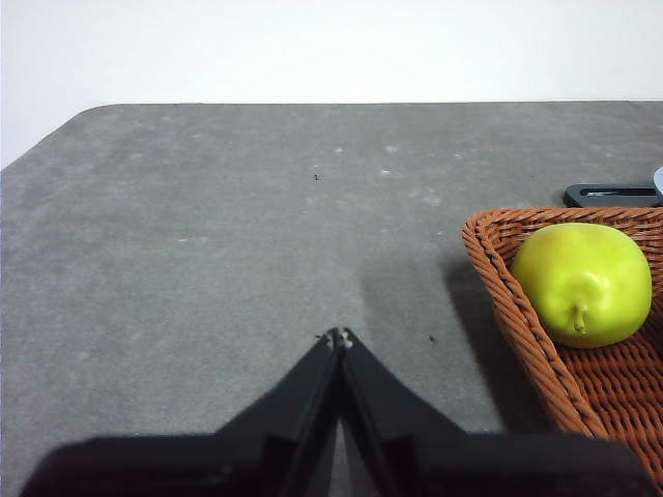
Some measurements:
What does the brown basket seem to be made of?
Woven wicker
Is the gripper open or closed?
The gripper is closed, with its finger tips together.
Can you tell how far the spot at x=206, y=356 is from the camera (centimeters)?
28.7 centimeters.
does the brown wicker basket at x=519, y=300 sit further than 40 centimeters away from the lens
No.
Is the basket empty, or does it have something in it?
The basket has a yellow-green fruit in it.
